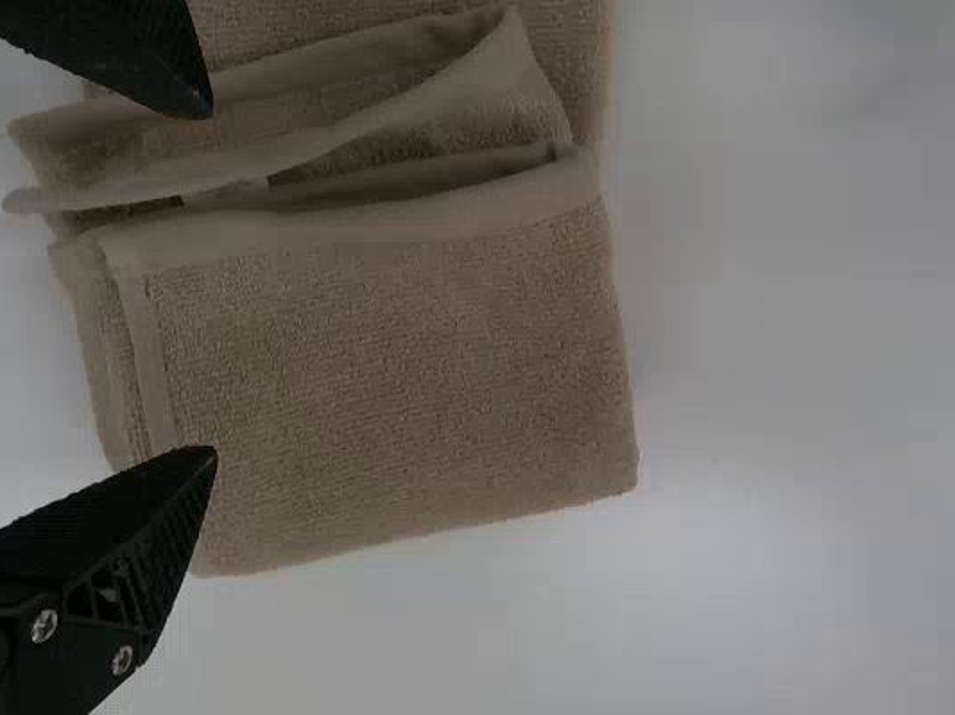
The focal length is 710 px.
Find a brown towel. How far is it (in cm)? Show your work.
Pixel: (341, 284)
Endpoints: (82, 348), (606, 237)
Size in pixels = sqrt((606 - 82)**2 + (348 - 237)**2) = 536 px
Physical size ~ 18.1 cm
Distance = focal length * physical size / size in pixels = 710 * 18.1 / 536 = 24.0 cm
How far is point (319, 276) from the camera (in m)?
0.236
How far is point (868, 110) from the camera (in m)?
0.285
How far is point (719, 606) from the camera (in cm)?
35.1
